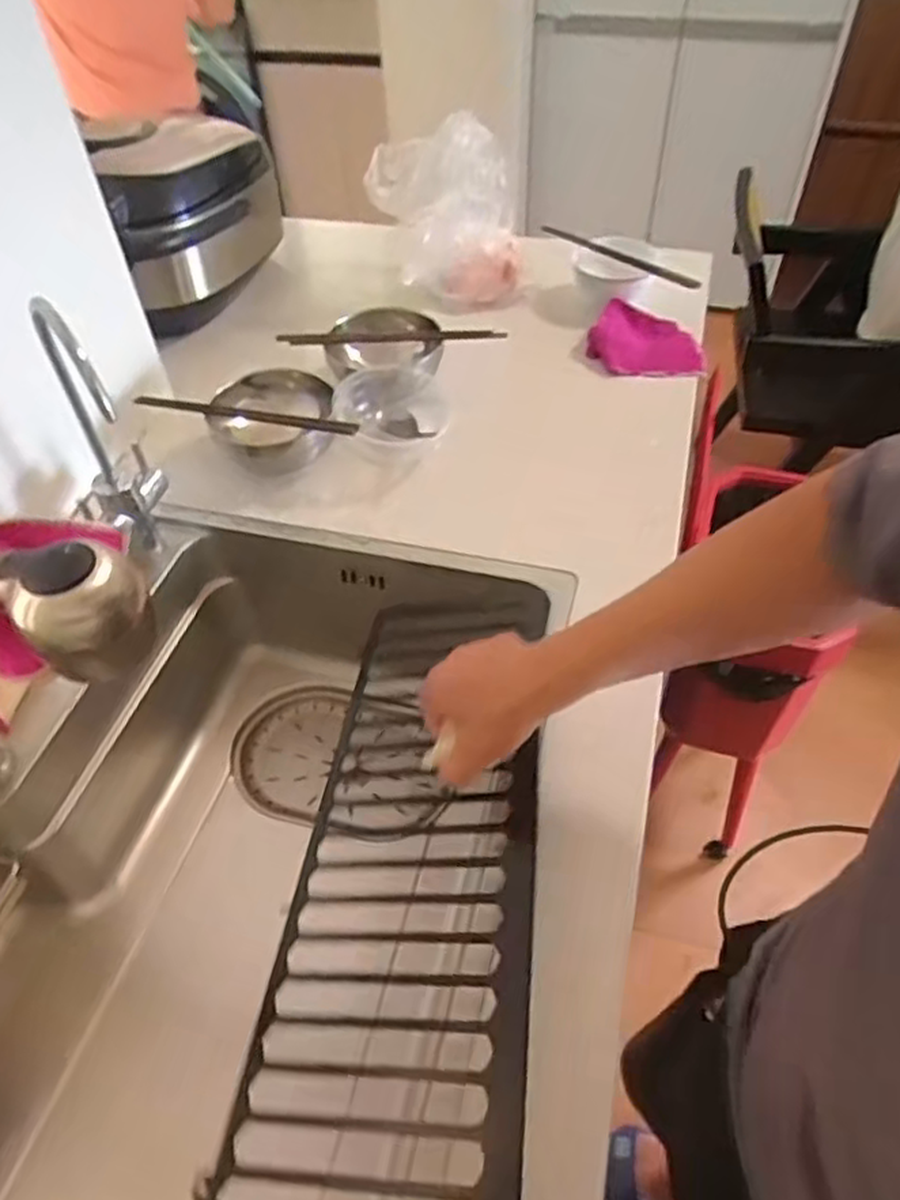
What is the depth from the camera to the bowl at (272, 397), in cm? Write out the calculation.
Opposite edges: (207, 418), (330, 417)
Physical size across the view ~ 12.9 cm
Apparent size = sqrt((330 - 207)**2 + (418 - 417)**2) = 123 px
Focal length ~ 770 px
Depth = focal length * physical size / apparent size = 770 * 12.9 / 123 = 80.8 cm
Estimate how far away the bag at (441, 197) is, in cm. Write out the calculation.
Opposite edges: (420, 137), (490, 305)
Physical size across the view ~ 22.5 cm
Apparent size = sqrt((490 - 420)**2 + (305 - 137)**2) = 182 px
Depth = focal length * physical size / apparent size = 770 * 22.5 / 182 = 95.2 cm
